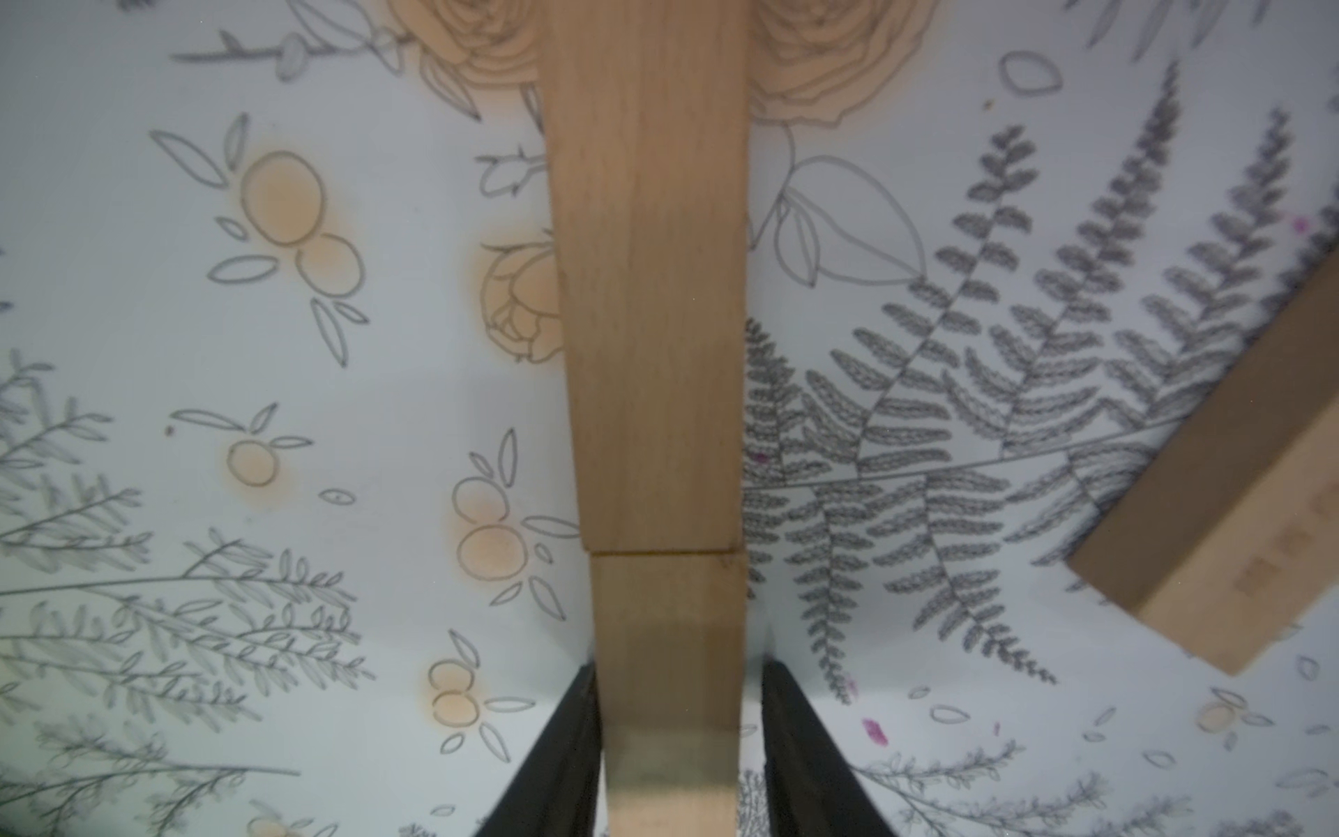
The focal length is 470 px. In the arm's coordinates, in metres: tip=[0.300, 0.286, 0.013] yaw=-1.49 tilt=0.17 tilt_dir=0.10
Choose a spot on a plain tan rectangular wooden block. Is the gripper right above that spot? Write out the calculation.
Plain tan rectangular wooden block: pixel (644, 82)
Where the gripper would land: (679, 688)
Offset right in the picture ≈ -0.004 m
Offset up in the picture ≈ 0.097 m
Picture right, in the arm's axes = (cos(yaw), sin(yaw)) = (cos(-1.49), sin(-1.49)) = (0.081, -0.997)
Picture up, in the arm's axes = (-sin(yaw), cos(yaw)) = (0.997, 0.081)
Move = offset right * picture right + offset up * picture up = -0.004 * (0.081, -0.997) + 0.097 * (0.997, 0.081) = (0.096, 0.012) m
New position = tip + move = (0.300, 0.286) + (0.096, 0.012) = (0.396, 0.298) m
Distance to move = sqrt(0.096^2 + 0.012^2) = 0.097 m
Lined up (within 0.02 m)? 0.097 >= 0.02, so no
